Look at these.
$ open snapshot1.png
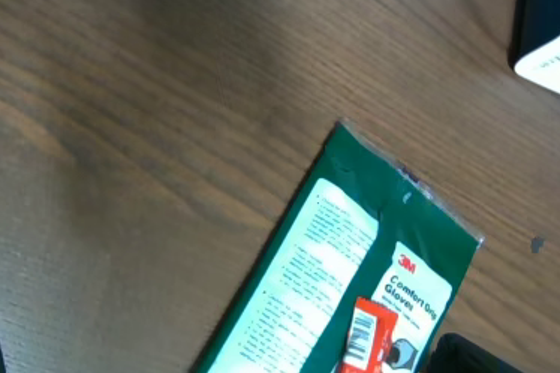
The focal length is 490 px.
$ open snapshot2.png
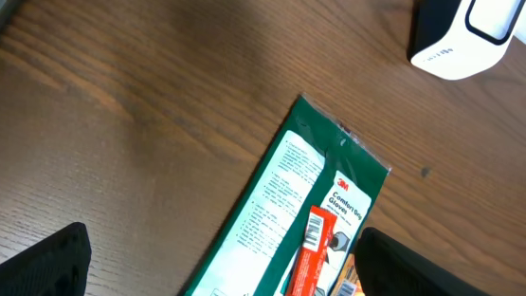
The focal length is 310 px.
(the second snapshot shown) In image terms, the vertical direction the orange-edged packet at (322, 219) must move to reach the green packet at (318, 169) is up.
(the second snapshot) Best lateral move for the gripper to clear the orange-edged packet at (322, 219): left.
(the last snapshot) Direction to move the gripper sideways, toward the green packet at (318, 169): right.
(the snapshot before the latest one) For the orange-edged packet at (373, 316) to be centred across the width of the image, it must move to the left.
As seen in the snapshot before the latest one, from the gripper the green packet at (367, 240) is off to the right.
